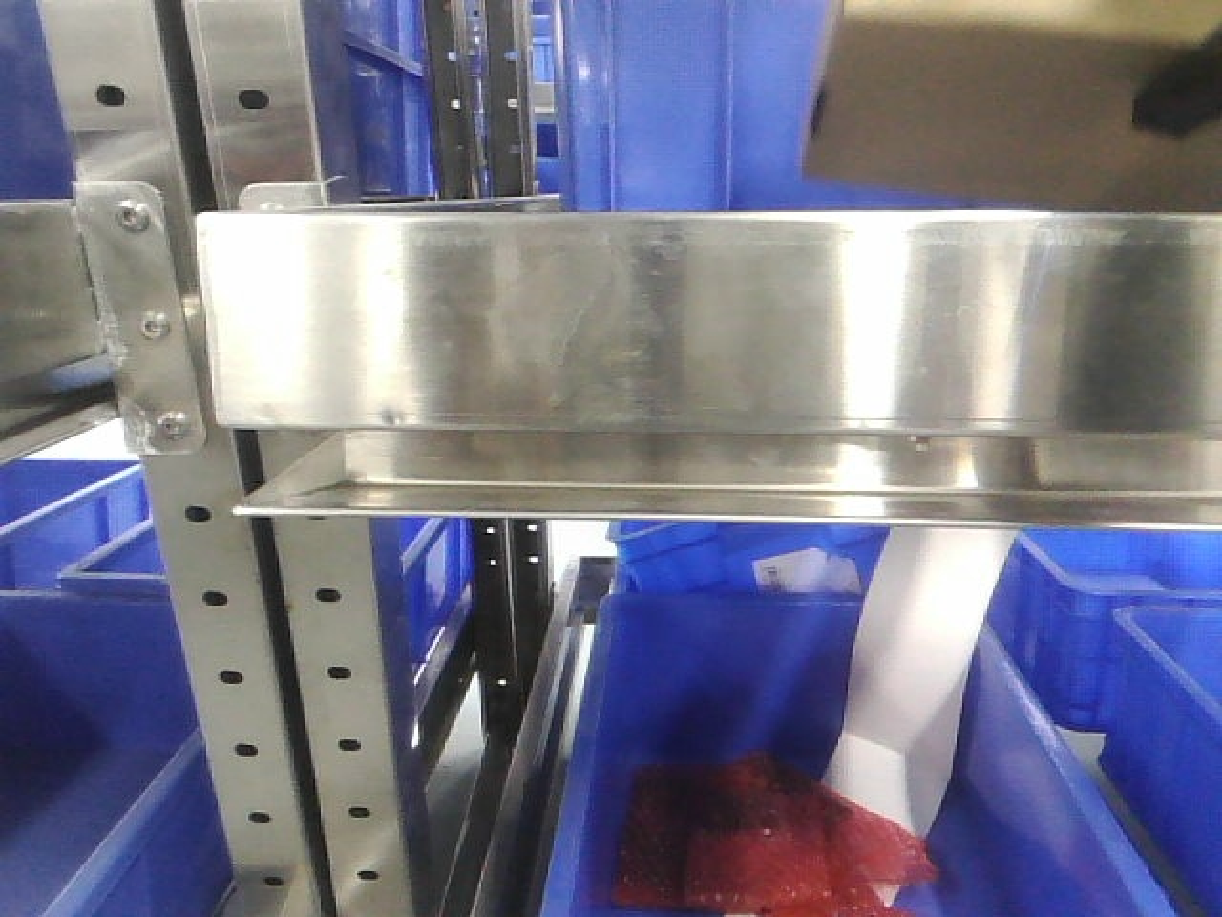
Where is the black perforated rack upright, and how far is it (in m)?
(480, 56), 1.013 m
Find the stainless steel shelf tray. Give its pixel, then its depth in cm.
(904, 367), 29.3 cm
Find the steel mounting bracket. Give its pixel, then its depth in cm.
(132, 262), 42.0 cm
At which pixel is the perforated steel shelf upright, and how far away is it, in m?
(283, 661), 0.504 m
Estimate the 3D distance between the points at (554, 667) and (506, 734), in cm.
24.9
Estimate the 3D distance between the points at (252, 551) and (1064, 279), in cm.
38.7
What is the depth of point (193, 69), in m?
0.403
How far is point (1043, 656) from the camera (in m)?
1.034
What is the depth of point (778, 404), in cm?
29.7
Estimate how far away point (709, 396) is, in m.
0.299
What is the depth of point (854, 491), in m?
0.334
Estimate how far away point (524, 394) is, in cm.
30.3
